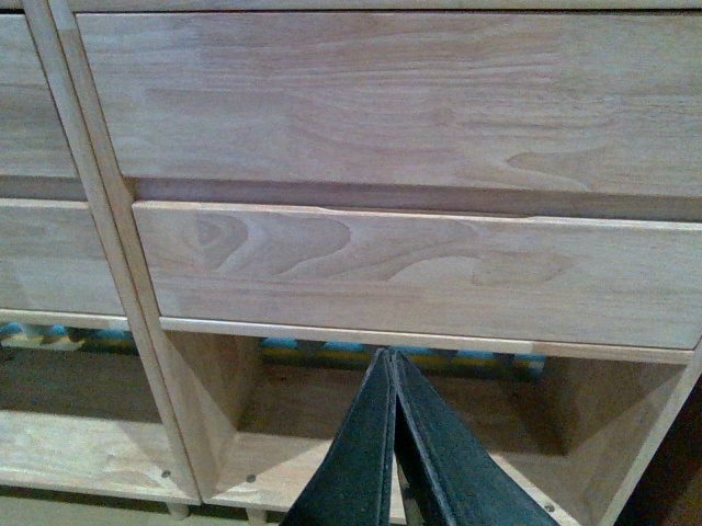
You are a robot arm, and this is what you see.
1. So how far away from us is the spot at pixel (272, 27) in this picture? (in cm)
Somewhere near 29.9 centimeters.
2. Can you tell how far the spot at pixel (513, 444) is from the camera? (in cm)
The spot at pixel (513, 444) sits about 73.2 centimeters away.
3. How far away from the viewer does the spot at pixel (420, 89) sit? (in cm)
The camera is 31.1 centimeters from the spot at pixel (420, 89).
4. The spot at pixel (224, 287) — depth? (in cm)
The depth is 43.4 centimeters.
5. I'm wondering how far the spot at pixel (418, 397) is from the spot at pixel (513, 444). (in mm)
Estimated: 754 millimeters.
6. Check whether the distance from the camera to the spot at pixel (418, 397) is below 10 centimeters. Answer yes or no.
Yes
